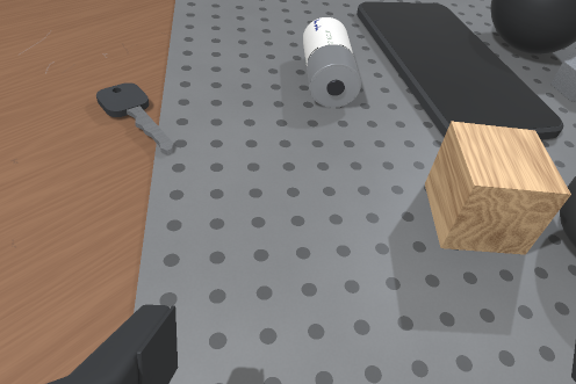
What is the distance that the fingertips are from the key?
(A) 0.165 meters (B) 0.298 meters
A
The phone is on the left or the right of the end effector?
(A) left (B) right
B
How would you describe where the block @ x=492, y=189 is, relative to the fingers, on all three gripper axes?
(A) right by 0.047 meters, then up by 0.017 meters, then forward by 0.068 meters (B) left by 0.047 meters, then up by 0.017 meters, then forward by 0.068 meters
A
